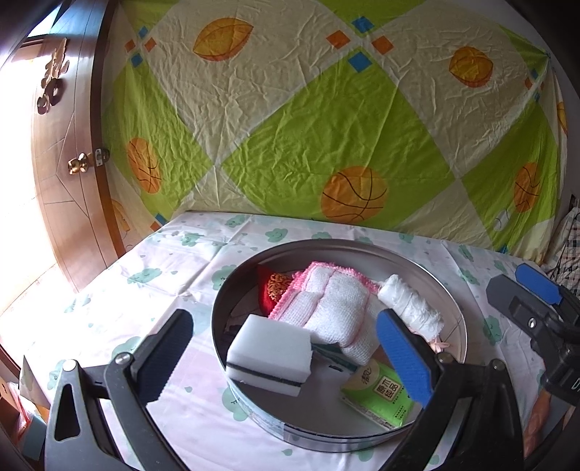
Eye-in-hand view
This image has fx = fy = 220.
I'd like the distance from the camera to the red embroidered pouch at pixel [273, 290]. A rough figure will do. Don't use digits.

Twenty-four centimetres.

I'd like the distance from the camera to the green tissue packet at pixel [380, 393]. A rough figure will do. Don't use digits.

Fifteen centimetres.

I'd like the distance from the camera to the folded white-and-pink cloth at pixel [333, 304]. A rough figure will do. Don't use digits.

Nineteen centimetres.

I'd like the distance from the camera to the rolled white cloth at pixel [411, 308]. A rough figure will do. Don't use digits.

Eighteen centimetres.

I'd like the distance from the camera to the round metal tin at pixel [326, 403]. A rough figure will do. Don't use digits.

Seventeen centimetres.

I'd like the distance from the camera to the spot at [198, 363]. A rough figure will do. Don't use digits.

Twenty centimetres.

